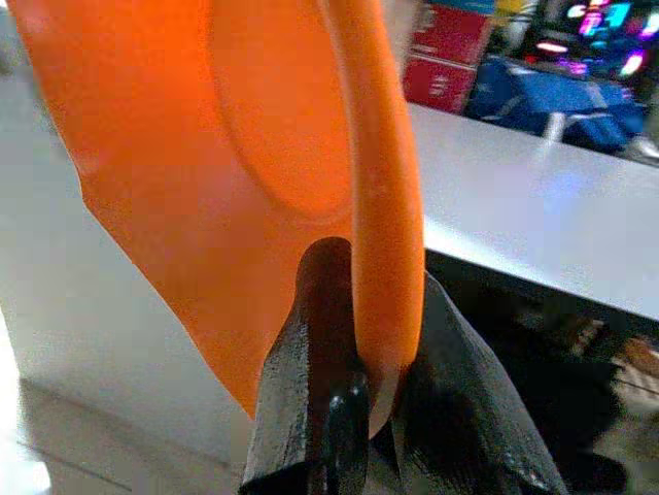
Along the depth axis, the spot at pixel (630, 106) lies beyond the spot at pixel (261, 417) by 34.0 inches.
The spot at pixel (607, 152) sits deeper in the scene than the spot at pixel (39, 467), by 5.4 inches.
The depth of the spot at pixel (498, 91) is 36.9 inches.
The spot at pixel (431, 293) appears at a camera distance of 2.8 inches.
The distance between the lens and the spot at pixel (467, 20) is 34.8 inches.
